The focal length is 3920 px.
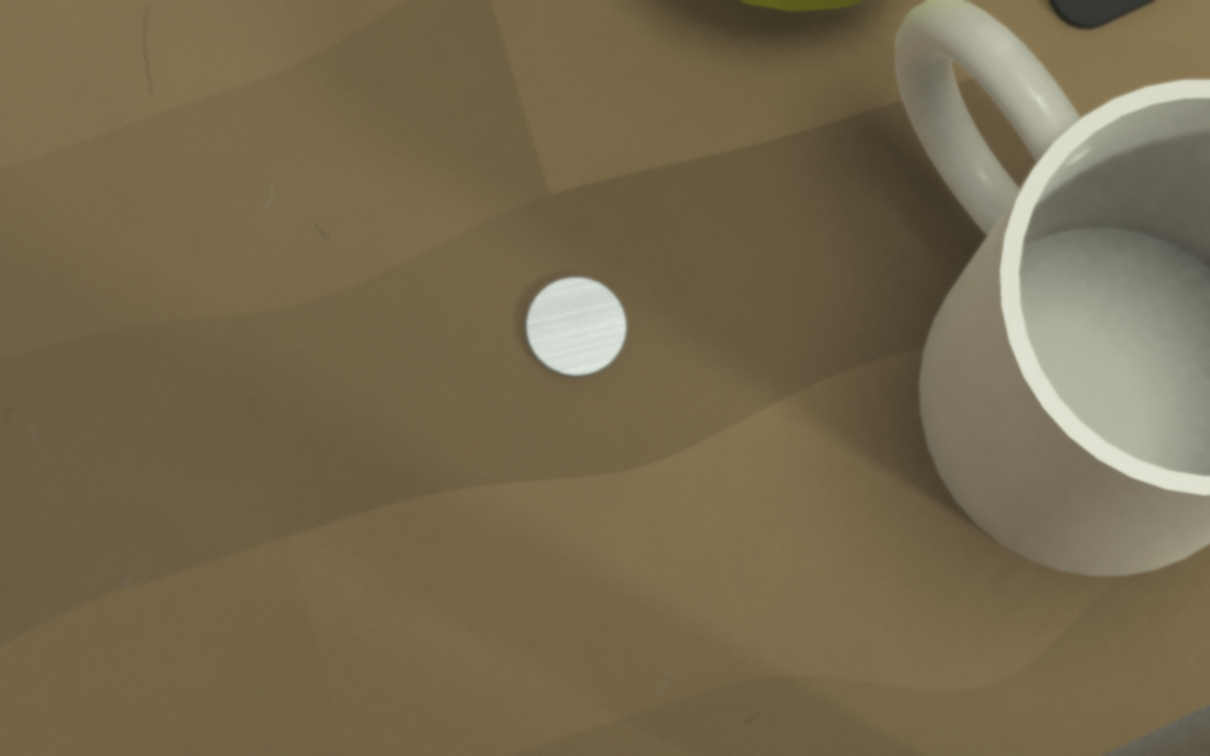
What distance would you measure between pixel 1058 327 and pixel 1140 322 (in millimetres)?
15

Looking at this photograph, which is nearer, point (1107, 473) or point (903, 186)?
point (1107, 473)

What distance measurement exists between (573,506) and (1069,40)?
0.423ft

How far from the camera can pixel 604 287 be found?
72.3 centimetres

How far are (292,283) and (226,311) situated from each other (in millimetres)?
13

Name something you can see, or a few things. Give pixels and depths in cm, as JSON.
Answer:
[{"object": "coin", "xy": [576, 327], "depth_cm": 72.2}]

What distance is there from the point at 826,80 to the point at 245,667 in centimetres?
15.4

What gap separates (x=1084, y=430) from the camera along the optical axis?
62.0cm

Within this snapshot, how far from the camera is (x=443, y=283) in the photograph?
0.724m

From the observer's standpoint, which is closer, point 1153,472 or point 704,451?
point 1153,472

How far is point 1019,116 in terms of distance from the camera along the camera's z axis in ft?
2.114

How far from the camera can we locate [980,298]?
25.42 inches

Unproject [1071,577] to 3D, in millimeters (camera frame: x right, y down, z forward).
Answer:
(86, 37, 720)

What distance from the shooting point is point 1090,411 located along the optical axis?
72.1 centimetres

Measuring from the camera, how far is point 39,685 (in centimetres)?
70.8

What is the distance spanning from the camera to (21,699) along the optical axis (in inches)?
27.84

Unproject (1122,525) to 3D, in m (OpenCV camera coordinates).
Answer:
(0.087, 0.025, 0.660)
